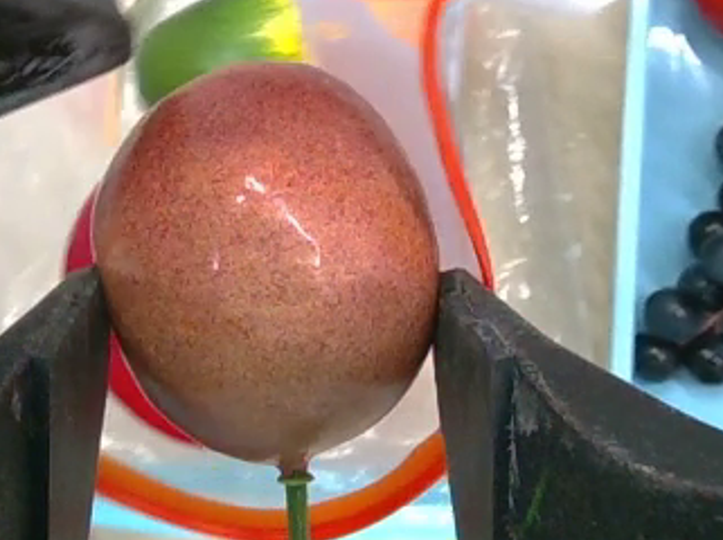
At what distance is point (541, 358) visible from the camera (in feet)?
0.342

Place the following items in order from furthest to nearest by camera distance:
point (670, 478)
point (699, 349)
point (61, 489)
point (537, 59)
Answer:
point (537, 59), point (699, 349), point (61, 489), point (670, 478)

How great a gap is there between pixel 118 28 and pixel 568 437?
10.8 centimetres

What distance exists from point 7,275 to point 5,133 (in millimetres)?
67

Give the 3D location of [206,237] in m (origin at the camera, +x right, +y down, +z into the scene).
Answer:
(-0.022, -0.005, 0.124)

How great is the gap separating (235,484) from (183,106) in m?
0.251

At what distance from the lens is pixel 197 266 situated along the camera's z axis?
124 mm

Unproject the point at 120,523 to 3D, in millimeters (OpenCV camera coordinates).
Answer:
(-98, 103, 361)

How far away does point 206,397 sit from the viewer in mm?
131

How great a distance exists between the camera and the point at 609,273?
0.341 m

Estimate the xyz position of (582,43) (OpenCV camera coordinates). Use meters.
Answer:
(0.086, -0.089, 0.350)

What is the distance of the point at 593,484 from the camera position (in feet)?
0.244

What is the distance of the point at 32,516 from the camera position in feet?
0.310

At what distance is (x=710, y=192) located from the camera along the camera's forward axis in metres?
0.333

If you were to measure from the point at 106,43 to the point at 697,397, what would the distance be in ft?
0.843

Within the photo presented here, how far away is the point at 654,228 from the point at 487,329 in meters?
0.240

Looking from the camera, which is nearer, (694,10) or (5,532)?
(5,532)

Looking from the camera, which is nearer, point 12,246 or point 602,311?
point 602,311

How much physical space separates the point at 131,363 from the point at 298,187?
40 millimetres

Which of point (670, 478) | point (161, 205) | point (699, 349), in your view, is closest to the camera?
point (670, 478)

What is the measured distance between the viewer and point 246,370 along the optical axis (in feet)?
0.416

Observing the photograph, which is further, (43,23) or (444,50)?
(444,50)

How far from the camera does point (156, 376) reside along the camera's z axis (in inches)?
5.25
